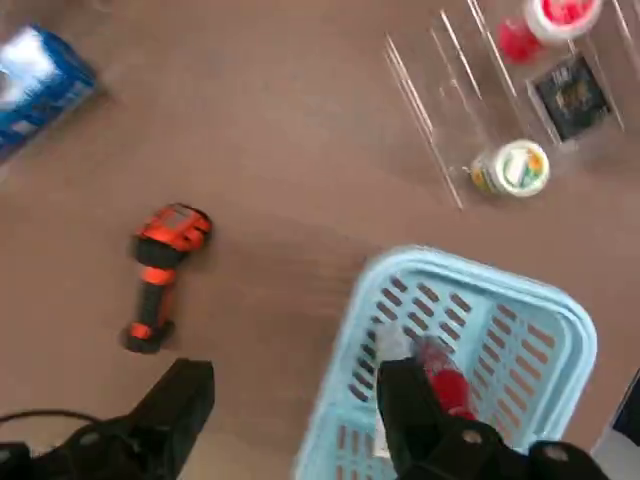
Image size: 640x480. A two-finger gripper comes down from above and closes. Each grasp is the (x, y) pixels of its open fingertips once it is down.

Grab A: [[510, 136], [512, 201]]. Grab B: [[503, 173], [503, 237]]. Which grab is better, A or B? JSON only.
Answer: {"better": "A", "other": "finger_hits_object"}

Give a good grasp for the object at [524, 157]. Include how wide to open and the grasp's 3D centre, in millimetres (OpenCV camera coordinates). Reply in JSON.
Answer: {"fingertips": [[509, 134], [511, 203]], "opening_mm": 76, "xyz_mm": [208, -83, 429]}

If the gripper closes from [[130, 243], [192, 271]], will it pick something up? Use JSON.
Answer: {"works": true}

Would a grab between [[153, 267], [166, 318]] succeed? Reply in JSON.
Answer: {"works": false, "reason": "too_narrow"}

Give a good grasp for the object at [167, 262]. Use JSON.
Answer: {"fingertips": [[135, 282], [189, 281]]}

